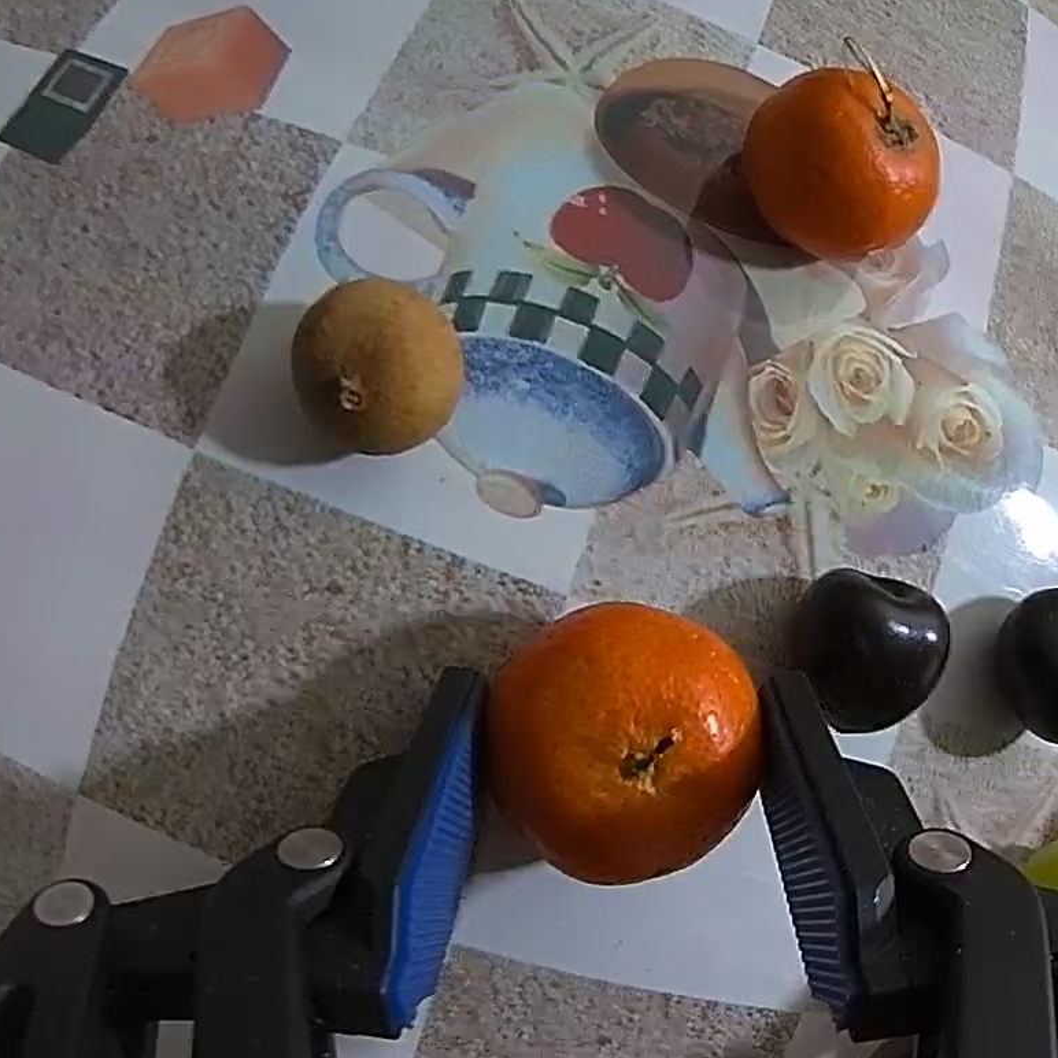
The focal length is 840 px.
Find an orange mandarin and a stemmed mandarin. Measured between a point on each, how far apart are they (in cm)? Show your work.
Orange mandarin: at (624, 742), depth ≈ 10.0 cm
Stemmed mandarin: at (843, 162), depth ≈ 13.1 cm
Gap across the image ≈ 9.3 cm
Depth gap = 13.1 − 10.0 = 3.1 cm
Straight-line distance = √(gap across the image² + depth gap²) = √(9.3² + 3.1²) = 9.8 cm
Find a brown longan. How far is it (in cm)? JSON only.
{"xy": [376, 366], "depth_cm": 11.4}
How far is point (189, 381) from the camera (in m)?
0.128
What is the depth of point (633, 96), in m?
0.156
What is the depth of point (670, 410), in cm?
14.6
